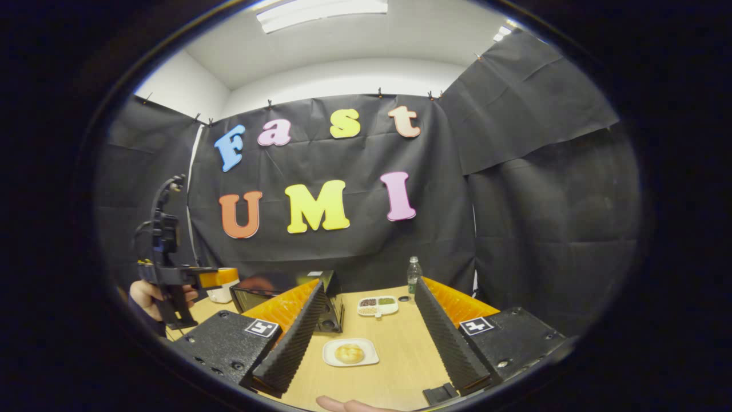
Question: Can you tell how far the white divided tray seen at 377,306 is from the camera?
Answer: 24.1 inches

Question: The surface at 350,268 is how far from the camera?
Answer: 36.9 inches

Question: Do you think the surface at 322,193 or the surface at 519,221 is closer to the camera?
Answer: the surface at 519,221

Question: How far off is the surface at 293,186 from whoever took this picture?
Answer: 39.5 inches

